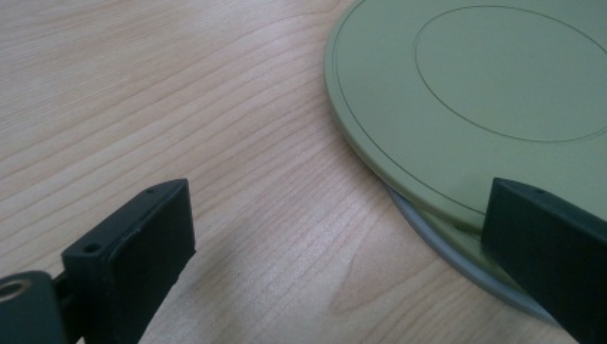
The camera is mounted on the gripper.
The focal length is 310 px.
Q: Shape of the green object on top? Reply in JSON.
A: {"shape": "round"}
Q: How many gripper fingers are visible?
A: Two gripper fingers
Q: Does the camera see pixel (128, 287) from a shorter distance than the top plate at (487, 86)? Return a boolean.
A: True
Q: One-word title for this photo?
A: Tabletop
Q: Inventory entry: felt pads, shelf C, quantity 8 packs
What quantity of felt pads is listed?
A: The listed quantity is 8 packs.
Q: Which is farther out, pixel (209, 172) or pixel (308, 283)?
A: Pixel (209, 172).
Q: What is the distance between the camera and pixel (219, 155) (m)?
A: About 0.130 m.
